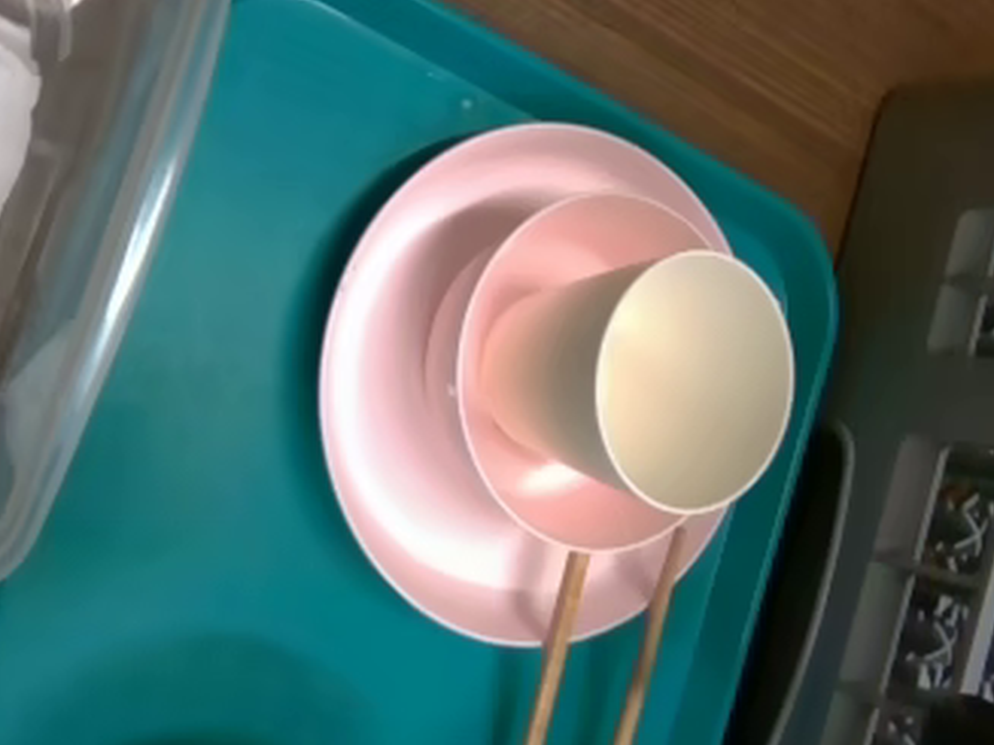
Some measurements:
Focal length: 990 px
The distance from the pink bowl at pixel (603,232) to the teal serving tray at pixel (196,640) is 0.190 metres.
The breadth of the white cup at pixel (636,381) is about 0.090 metres.
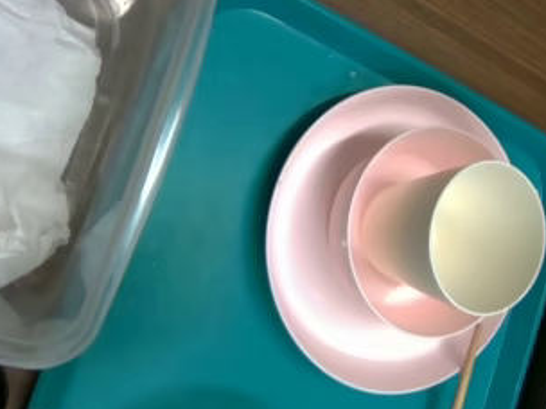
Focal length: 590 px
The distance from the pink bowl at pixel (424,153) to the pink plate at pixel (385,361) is 0.131 metres.
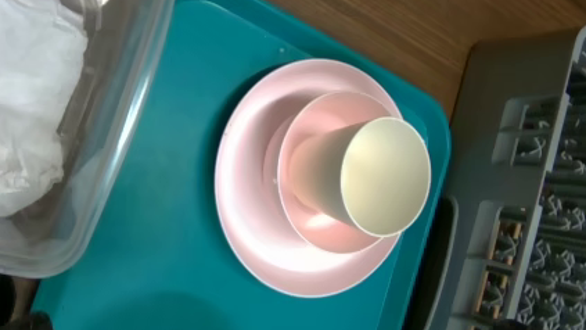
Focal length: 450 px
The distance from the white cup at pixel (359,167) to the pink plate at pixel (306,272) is 0.122 metres.
